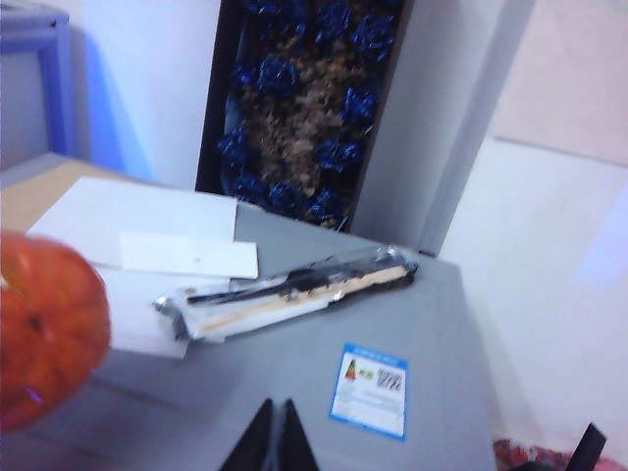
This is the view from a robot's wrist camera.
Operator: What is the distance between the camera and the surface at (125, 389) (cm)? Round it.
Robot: 25
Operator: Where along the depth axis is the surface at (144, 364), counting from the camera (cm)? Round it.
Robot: 26
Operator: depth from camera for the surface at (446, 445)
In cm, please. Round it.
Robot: 26
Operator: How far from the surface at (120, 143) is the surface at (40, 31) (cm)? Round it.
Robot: 21
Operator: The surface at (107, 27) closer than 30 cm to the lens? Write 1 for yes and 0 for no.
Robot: 0
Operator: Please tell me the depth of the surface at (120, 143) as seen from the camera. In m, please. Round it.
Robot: 0.78
